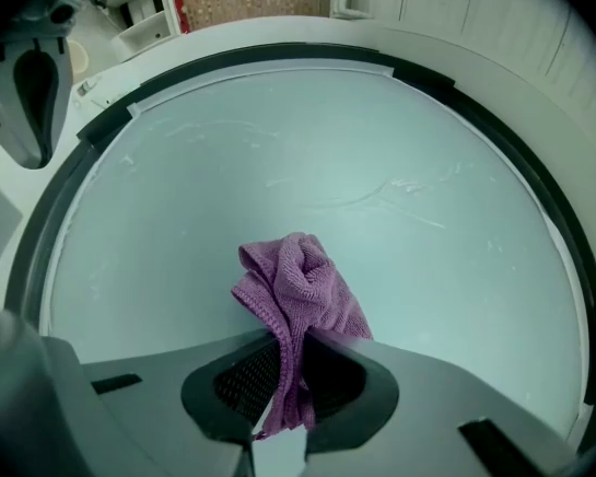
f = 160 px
distance from the bunched purple terry cloth at 301,283 to the surface at 334,239 is roughly 6.0 centimeters
From the camera, the surface at 293,117 is more distant than the bunched purple terry cloth at 301,283 by 16.6 centimeters.
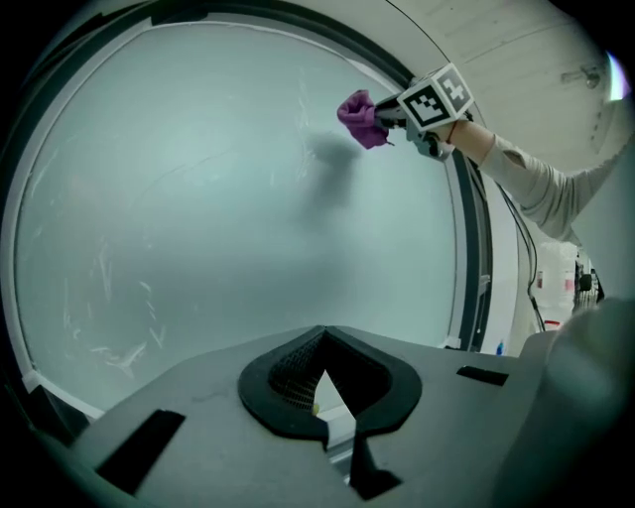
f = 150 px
distance from the surface at 425,249 to the surface at 301,121 is roughly 50.2 centimeters
